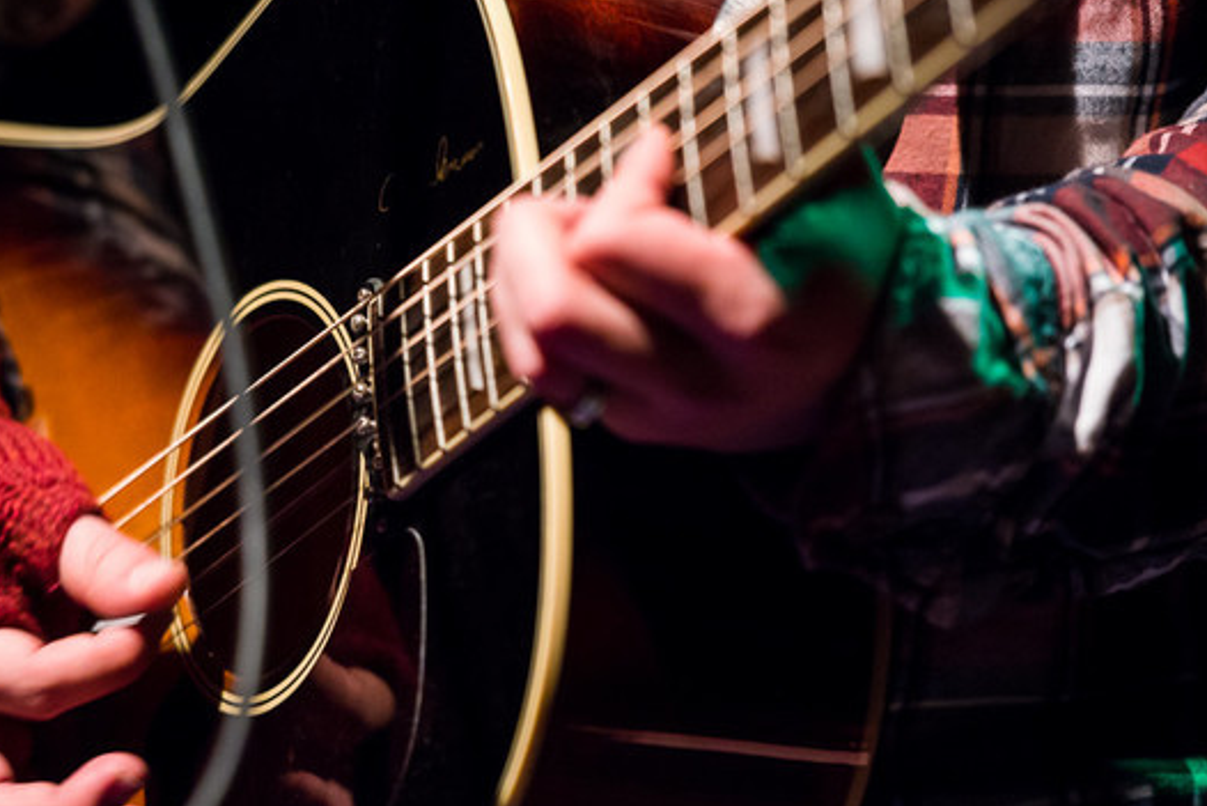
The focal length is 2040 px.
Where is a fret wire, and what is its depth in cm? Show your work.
Location: (432, 350)
Edge pixels: (423, 256), (441, 448)
Apparent size = √((441 − 423)² + (448 − 256)²) = 193 px
True size ≈ 4.9 cm
Distance from the camera = focal length × true size / apparent size = 2040 × 4.9 / 193 = 51.8 cm
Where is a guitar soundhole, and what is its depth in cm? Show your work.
Location: (287, 497)
Edge pixels: (246, 708), (292, 285)
Apparent size = √((292 − 246)² + (708 − 285)²) = 425 px
True size ≈ 11.8 cm
Distance from the camera = focal length × true size / apparent size = 2040 × 11.8 / 425 = 56.6 cm
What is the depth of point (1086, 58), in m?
0.549
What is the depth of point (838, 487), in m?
0.448
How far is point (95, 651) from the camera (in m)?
0.561
